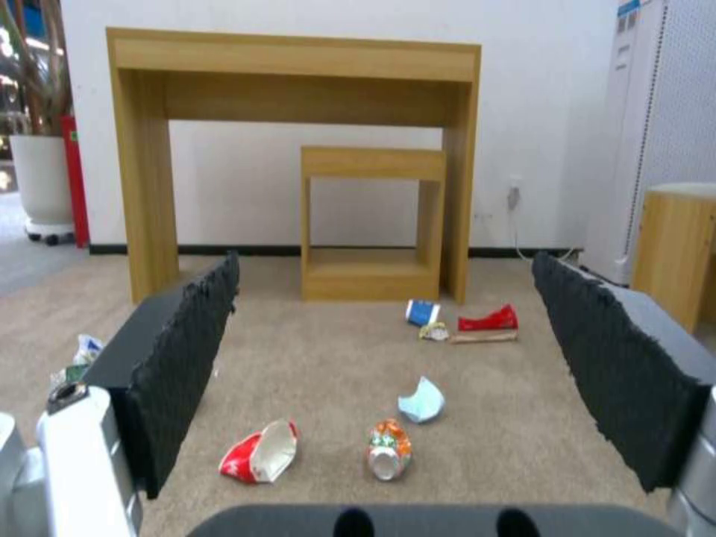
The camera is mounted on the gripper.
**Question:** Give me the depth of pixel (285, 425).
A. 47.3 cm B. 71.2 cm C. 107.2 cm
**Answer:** B

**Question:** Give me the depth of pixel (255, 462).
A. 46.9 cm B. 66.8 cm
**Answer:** B

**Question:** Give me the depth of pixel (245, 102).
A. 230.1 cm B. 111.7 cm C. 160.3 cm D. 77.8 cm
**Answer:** C

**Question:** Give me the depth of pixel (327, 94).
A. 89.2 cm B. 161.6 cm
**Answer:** B

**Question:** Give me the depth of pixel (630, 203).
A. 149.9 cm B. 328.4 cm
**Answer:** A

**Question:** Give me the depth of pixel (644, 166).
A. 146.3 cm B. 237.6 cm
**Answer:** A

